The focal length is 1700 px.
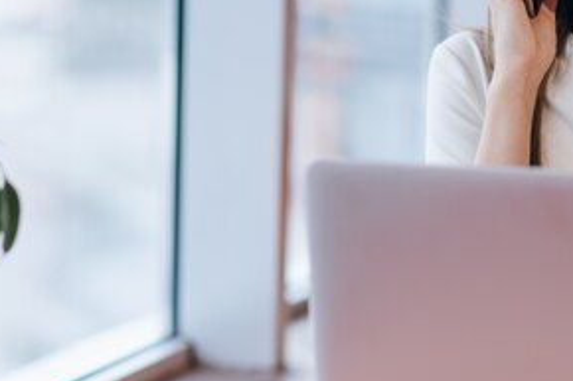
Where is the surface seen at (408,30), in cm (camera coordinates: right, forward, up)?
(41, 579, 55)

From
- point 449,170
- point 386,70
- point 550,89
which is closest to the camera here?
point 449,170

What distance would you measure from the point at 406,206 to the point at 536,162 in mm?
843

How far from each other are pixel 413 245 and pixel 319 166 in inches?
3.6

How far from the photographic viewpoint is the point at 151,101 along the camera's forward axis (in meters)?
4.52

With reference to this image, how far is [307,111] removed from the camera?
18.2ft

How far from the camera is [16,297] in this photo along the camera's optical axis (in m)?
3.84

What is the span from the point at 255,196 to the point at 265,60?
1.17ft

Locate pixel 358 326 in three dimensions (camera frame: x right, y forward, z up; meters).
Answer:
(0.05, 1.30, -0.10)

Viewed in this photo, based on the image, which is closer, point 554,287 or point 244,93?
point 554,287

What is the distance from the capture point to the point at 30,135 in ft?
12.7

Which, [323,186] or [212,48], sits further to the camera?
[212,48]

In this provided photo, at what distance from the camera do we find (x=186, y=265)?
4.55m

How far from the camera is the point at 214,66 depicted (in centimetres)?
445

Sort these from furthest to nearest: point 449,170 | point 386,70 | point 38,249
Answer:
point 386,70 → point 38,249 → point 449,170

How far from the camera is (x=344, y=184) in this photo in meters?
1.27

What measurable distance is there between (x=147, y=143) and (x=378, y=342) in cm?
326

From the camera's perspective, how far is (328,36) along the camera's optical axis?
220 inches

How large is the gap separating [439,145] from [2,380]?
1.95m

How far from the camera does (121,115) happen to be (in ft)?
14.3

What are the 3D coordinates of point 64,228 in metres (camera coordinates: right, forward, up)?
(-0.52, 4.07, -0.09)

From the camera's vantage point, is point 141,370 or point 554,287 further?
point 141,370

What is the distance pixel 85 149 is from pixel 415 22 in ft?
6.21
